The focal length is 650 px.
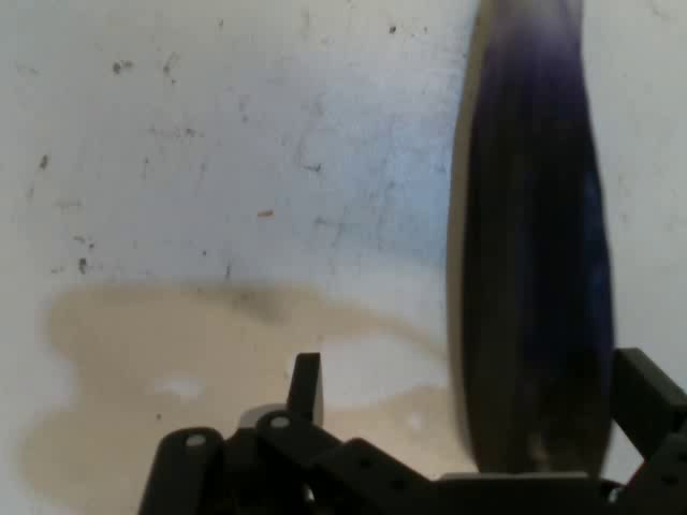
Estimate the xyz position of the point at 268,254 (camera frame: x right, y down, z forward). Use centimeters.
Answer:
(-2.6, -0.1, 22.0)

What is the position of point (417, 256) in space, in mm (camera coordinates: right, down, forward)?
(25, 0, 225)

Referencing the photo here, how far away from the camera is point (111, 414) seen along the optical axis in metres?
0.219

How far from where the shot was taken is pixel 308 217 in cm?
22.1

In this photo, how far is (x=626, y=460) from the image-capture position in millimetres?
239

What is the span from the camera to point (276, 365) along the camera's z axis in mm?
223

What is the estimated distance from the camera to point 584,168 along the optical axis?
225mm

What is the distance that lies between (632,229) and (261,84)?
13.8 centimetres

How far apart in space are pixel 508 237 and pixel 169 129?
118mm

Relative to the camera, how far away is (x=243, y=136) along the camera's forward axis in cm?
21.7

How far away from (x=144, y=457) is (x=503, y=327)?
12.9 cm

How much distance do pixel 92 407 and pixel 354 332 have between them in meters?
0.091

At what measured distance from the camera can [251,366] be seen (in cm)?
22.2

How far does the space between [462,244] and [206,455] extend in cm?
13.3

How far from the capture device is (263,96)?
0.218 m

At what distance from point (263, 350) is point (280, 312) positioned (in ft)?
0.046

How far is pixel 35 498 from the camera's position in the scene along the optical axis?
0.716 ft

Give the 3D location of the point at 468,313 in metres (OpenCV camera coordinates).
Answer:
(0.043, 0.020, 0.226)
